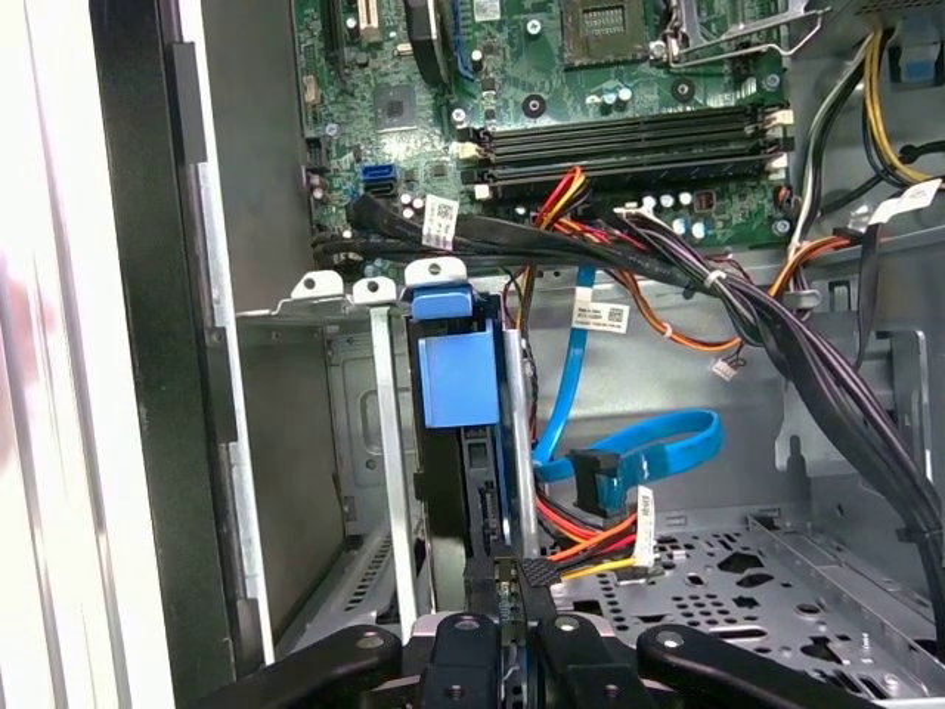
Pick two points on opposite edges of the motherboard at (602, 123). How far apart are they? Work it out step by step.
True span ≈ 24.0 cm
Edges: (304, 123), (790, 123)
Apparent span = 790 − 304 = 486 px
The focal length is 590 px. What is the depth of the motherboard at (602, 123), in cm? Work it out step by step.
Distance = focal length × true span / apparent span = 590 × 24.0 / 486 = 29.1 cm
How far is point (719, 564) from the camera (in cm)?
27.3
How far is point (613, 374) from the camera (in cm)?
31.9
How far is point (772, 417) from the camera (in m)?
0.316
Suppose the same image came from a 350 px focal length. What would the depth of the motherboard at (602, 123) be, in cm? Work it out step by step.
Distance = focal length × true span / apparent span = 350 × 24.0 / 486 = 17.3 cm
